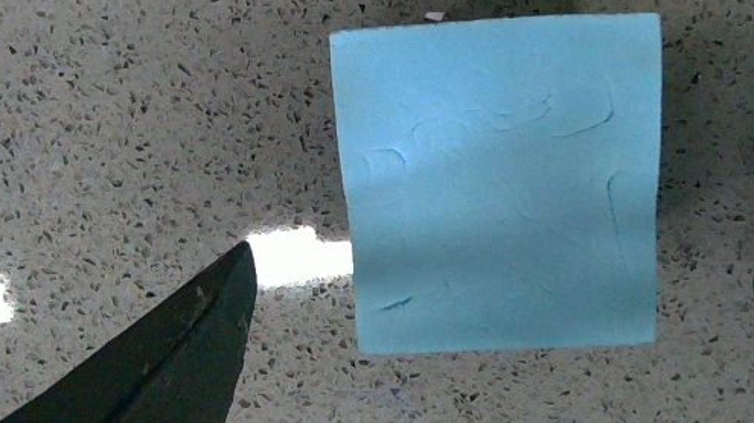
Is the separation between the block at <498, 139> and the tool tip below 9mm? True or false?
Answer:
false
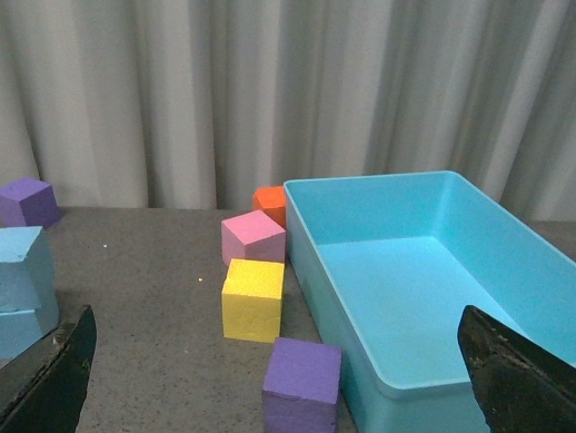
Is the separation between the block at <301, 382> and the tool tip below 500mm? True or false?
Answer:
true
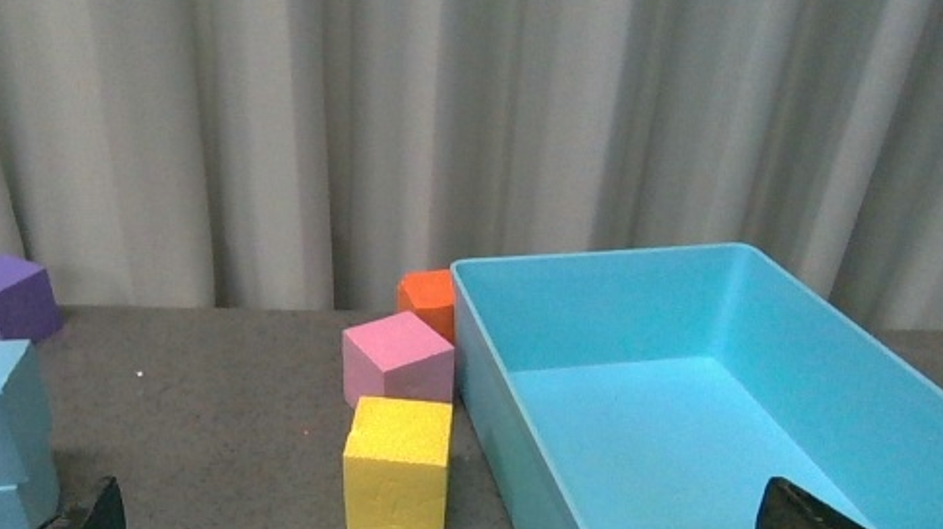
Is the separation between the yellow cube at <396, 446> and the tool tip below 200mm? True or false?
Answer:
false
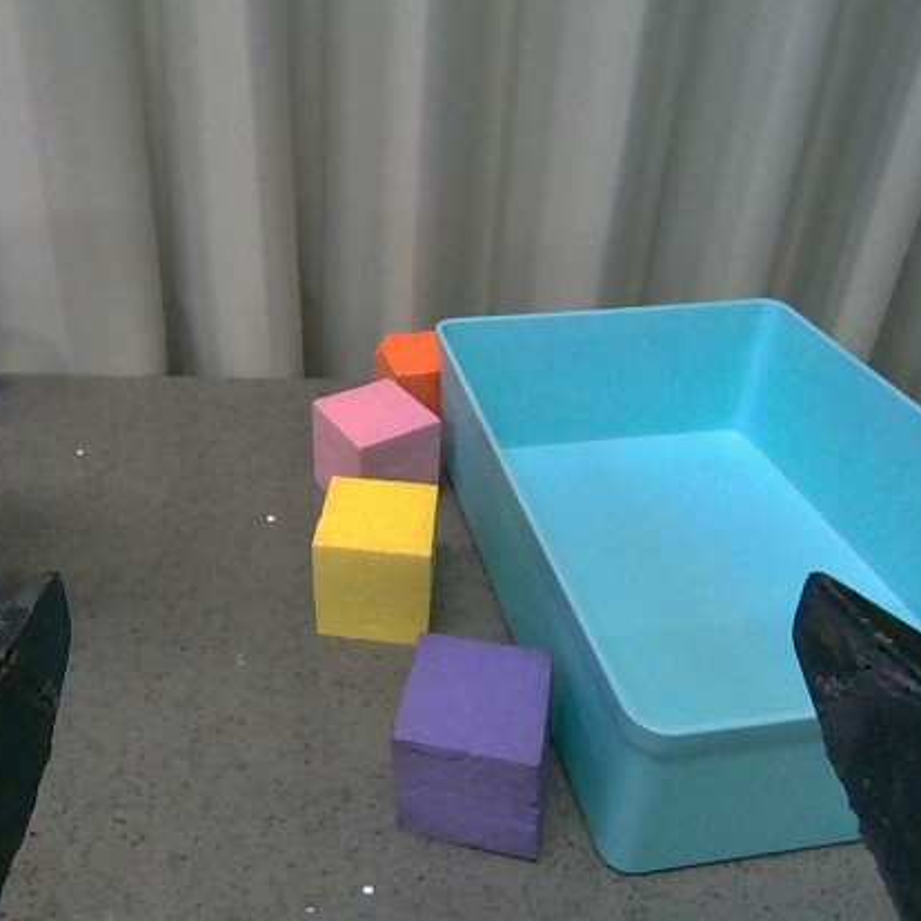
Is the separation between the block at <470, 721> and the tool tip below 380mm? True or false?
Answer:
true
